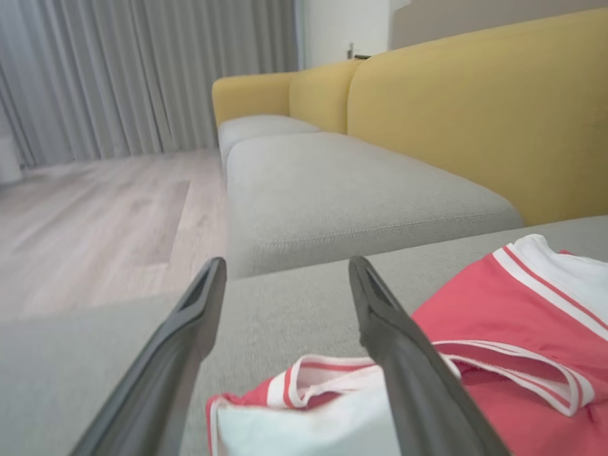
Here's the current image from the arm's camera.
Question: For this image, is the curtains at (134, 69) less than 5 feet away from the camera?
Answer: No

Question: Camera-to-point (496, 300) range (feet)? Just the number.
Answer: 0.8

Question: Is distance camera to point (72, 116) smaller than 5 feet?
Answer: No

